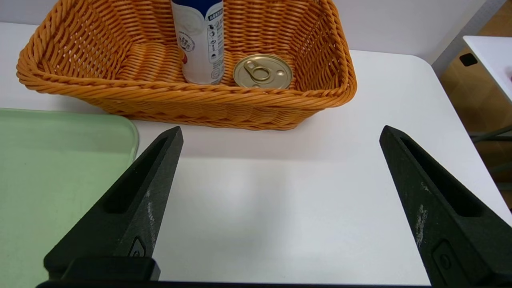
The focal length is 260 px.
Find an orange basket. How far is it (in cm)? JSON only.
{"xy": [200, 100], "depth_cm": 22.0}
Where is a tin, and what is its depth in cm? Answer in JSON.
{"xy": [262, 71], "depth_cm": 30.1}
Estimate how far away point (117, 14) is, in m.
0.33
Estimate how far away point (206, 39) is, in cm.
26.1
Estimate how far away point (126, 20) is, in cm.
33.5
